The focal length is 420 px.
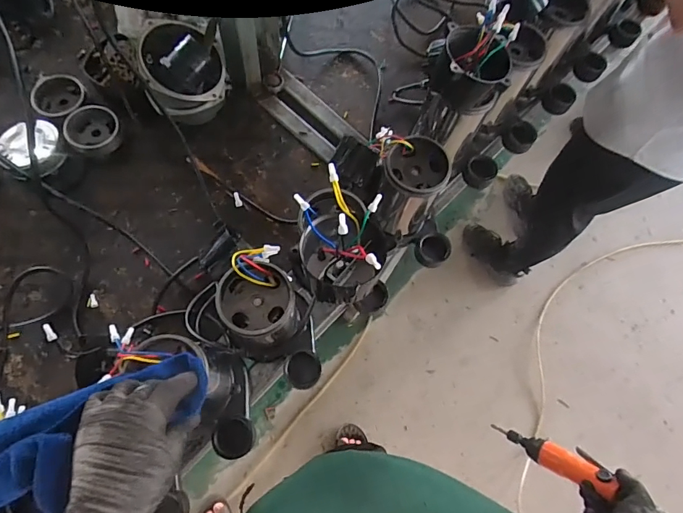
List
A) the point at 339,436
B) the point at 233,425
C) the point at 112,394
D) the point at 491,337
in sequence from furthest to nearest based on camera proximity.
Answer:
the point at 491,337
the point at 339,436
the point at 233,425
the point at 112,394

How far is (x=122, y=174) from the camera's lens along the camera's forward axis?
74.4cm

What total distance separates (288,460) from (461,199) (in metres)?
1.142

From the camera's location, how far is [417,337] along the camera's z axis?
1.491 meters

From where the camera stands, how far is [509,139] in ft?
2.600

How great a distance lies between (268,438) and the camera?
1.340 metres

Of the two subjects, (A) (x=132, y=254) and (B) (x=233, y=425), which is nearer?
(B) (x=233, y=425)

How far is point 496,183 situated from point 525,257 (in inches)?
17.17

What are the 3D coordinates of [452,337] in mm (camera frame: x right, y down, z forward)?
(394, 289, 1500)

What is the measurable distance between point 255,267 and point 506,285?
1290mm

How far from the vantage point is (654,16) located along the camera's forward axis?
900 millimetres

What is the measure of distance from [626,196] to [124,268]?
1.109 m

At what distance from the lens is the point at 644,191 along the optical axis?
99.5cm

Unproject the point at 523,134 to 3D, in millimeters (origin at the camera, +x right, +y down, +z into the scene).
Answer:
(337, -225, 780)

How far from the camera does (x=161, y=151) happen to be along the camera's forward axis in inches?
29.80

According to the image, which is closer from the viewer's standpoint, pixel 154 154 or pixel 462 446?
pixel 154 154

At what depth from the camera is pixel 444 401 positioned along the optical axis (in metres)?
1.430

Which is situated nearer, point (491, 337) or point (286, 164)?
point (286, 164)

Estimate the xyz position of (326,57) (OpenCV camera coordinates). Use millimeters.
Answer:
(-30, -408, 866)

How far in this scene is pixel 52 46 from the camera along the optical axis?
812 mm

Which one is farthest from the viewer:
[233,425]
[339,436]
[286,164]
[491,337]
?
[491,337]

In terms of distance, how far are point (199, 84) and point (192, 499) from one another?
1.158 meters

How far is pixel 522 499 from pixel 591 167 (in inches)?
39.32
